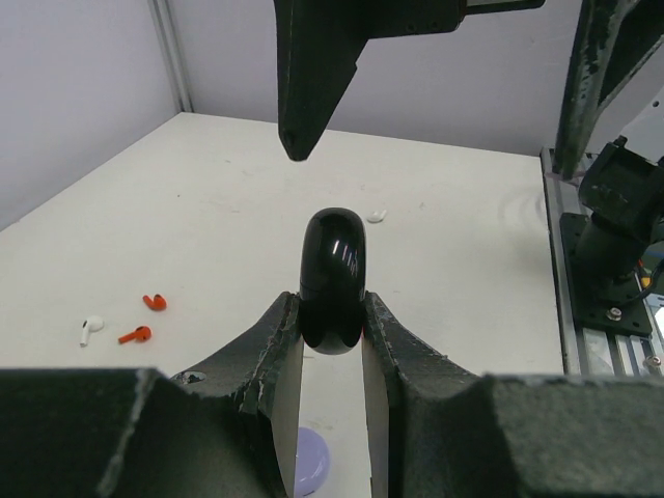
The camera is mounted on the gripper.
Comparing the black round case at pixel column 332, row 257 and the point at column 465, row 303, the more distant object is the point at column 465, row 303.
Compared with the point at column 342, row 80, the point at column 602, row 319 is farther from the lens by 0.253 m.
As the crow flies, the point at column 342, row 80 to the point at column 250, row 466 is 0.138 m.
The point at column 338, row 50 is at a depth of 0.152 m.
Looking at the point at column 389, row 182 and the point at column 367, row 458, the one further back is the point at column 389, row 182.
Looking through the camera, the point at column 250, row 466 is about 0.066 m away.
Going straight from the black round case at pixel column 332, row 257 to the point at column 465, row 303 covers 0.350 m.
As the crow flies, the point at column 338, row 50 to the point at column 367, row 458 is 0.290 m.
